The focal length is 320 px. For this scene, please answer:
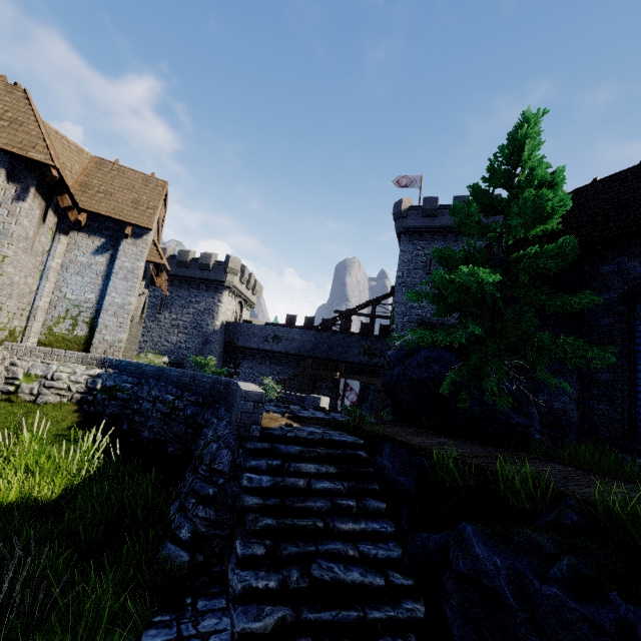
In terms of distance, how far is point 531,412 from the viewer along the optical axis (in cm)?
751

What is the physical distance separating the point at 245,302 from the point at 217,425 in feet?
115

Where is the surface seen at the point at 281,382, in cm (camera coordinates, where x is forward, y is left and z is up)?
(2933, 353, -564)

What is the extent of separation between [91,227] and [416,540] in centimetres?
1483

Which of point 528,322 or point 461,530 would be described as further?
point 528,322

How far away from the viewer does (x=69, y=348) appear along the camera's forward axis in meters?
12.0

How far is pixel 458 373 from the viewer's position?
8195mm

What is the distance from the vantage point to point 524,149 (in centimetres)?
914

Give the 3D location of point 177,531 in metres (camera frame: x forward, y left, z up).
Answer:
(4.75, 2.12, -3.13)

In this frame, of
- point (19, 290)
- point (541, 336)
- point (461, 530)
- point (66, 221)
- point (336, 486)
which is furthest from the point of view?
point (66, 221)

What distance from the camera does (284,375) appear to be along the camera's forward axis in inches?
1293

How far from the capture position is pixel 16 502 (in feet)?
17.6

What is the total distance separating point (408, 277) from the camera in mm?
29234

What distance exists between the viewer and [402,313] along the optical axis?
28.7 meters

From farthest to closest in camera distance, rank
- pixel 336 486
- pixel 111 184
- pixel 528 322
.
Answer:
pixel 111 184
pixel 528 322
pixel 336 486

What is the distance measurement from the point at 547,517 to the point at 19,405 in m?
12.9

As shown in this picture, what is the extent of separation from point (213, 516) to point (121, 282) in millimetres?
11062

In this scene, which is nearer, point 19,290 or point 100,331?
point 19,290

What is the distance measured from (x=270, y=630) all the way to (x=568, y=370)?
32.0 ft

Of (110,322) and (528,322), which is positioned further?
(110,322)

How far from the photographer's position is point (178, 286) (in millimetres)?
34250

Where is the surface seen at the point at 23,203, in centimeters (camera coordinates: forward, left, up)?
(944, 874, 344)

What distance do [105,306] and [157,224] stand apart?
17.3 feet
